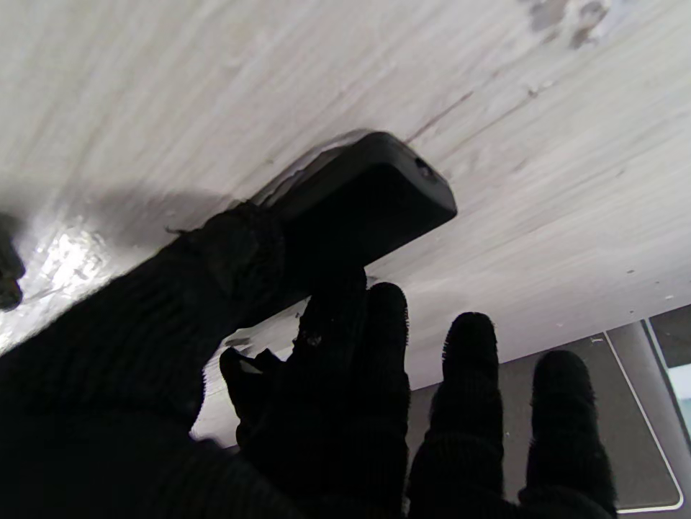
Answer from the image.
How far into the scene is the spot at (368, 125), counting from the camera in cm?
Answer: 9.0 cm
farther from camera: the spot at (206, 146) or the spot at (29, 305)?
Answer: The spot at (29, 305)
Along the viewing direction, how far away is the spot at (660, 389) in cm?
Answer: 33.9 cm
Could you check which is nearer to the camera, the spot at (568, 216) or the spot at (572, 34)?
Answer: The spot at (572, 34)
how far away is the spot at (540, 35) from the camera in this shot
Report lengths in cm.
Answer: 7.9 cm
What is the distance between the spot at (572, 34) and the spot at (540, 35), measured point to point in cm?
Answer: 0.7 cm
